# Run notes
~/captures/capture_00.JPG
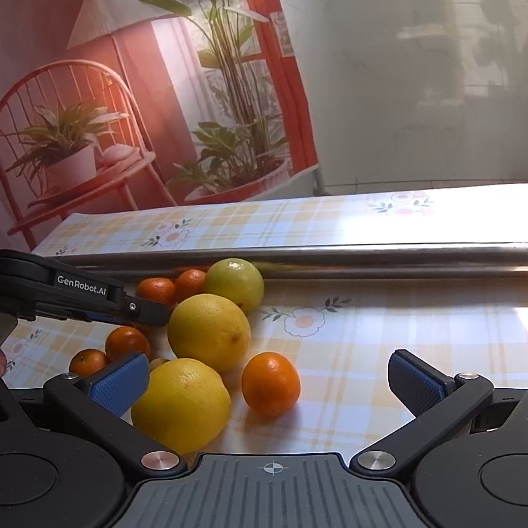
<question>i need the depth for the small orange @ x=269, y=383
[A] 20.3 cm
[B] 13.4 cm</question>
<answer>A</answer>
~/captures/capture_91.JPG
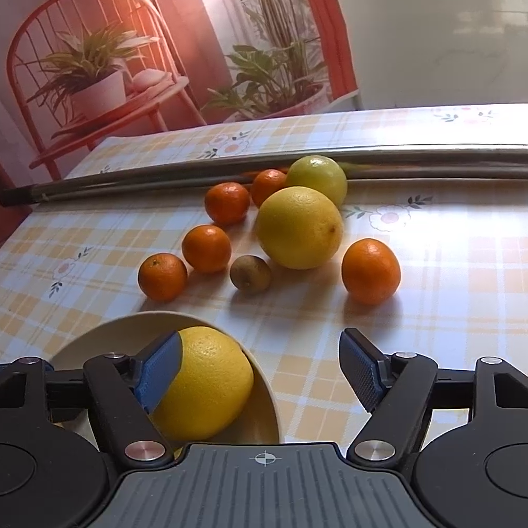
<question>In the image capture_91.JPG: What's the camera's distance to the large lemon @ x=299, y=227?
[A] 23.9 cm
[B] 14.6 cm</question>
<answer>A</answer>
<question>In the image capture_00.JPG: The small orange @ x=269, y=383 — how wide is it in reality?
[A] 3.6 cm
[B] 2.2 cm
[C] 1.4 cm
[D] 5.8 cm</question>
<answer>A</answer>
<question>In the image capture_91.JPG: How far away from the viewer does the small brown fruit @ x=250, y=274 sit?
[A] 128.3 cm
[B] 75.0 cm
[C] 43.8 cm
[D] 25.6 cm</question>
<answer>D</answer>
